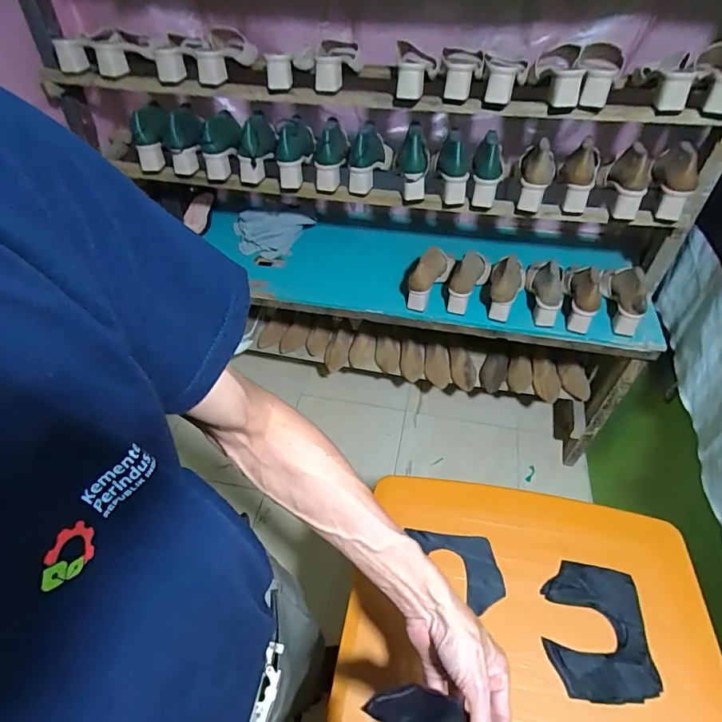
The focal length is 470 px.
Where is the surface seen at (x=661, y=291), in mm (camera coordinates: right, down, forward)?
(787, -183, 1218)

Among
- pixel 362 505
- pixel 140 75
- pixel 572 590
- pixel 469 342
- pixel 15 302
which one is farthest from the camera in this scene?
pixel 469 342

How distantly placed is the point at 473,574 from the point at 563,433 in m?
1.104

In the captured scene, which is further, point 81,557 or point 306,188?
point 306,188

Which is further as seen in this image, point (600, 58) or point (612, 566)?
point (600, 58)

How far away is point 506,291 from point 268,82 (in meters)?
0.695

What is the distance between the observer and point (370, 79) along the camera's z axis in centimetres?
110.6

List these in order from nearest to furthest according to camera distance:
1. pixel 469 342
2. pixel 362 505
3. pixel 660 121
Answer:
pixel 362 505, pixel 660 121, pixel 469 342

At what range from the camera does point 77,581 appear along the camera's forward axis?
0.206 metres

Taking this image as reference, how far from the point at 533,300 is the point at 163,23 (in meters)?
1.214

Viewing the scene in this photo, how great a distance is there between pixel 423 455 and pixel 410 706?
1272 millimetres

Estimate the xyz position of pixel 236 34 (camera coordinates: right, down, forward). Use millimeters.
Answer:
(-286, -747, 1065)

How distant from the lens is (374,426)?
1.734m

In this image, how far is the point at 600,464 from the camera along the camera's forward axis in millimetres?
1505

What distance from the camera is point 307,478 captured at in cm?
41.8

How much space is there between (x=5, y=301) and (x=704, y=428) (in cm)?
114.7

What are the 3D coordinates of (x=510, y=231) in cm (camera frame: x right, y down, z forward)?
(47.9, -41.5, 148.7)

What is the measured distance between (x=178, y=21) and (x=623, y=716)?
1.651 m

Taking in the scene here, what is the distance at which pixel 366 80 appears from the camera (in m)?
1.101

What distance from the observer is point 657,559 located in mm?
663

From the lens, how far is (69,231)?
0.209m

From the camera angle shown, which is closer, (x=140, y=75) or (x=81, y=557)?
(x=81, y=557)

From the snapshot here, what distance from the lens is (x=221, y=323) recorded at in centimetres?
31.6
